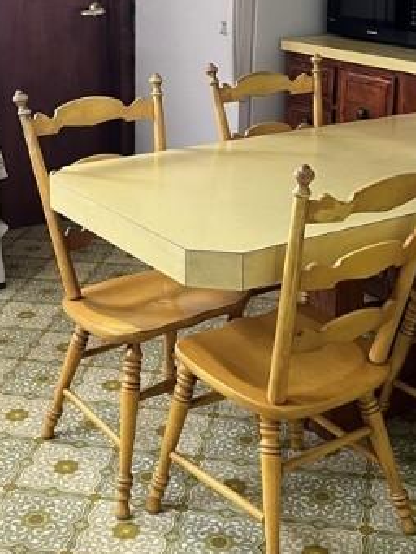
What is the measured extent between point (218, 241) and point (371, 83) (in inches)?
70.9

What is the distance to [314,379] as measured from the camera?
209cm

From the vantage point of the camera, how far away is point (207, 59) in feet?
12.5

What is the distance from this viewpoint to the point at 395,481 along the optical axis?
230 cm

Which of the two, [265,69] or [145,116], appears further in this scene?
[265,69]

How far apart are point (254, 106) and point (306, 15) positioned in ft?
1.51

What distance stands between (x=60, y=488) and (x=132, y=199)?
2.69 feet

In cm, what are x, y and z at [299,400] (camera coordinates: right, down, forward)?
(19, 25, 200)

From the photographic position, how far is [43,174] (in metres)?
2.31

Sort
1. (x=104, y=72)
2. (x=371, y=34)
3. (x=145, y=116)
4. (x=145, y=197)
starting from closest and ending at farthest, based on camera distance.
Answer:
(x=145, y=197), (x=145, y=116), (x=371, y=34), (x=104, y=72)

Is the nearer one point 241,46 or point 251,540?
point 251,540

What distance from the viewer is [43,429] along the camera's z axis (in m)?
2.69

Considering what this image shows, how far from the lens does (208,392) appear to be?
2.85 metres

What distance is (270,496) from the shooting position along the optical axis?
205 cm

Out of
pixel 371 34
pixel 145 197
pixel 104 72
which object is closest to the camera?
pixel 145 197

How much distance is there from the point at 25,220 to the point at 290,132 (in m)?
1.92

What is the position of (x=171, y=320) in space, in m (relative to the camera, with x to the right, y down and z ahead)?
(-0.09, 0.10, 2.35)

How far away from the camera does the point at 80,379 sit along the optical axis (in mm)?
2979

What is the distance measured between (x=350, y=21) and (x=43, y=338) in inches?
68.6

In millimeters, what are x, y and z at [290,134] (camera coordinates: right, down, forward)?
(243, -423, 2743)

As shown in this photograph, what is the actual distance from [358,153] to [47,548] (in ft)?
4.13

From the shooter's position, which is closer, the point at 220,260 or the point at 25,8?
the point at 220,260

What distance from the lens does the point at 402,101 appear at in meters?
3.32
